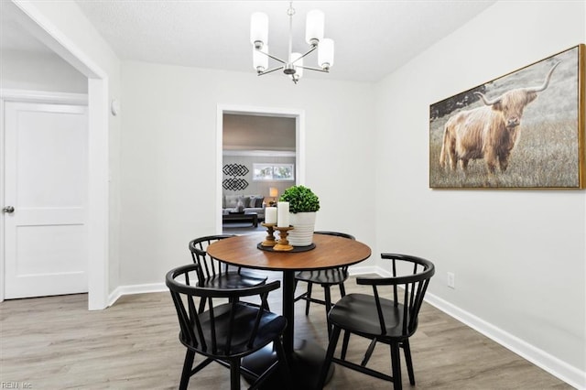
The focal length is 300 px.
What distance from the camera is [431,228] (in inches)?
112

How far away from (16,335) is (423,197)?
3587mm

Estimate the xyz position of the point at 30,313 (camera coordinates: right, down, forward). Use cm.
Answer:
(-230, 104, 260)

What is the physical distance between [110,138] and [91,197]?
0.58 metres

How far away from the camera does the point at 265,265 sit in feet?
4.60

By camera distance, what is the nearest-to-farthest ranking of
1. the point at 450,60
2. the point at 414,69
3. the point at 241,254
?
1. the point at 241,254
2. the point at 450,60
3. the point at 414,69

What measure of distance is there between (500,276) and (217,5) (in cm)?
288

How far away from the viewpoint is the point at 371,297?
1.75 m

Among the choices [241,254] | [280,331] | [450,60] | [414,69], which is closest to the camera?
[280,331]

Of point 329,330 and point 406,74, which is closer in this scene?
point 329,330

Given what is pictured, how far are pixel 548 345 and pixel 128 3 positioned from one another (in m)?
3.67

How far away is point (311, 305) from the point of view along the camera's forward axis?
2.75 metres

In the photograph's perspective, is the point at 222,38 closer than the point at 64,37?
No

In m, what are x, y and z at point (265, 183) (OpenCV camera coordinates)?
(-1.00, -0.41, 10.58)

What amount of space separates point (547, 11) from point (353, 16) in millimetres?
1229

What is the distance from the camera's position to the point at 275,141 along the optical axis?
7410mm

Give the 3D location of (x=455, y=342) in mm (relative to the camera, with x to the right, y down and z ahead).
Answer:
(1163, 1058, 2119)

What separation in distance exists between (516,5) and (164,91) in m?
3.16

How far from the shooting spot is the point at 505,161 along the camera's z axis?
6.77ft

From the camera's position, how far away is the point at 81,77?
2971mm

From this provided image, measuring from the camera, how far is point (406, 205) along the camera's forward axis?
3.23 meters

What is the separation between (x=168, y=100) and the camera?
322cm

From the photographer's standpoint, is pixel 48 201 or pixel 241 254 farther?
pixel 48 201
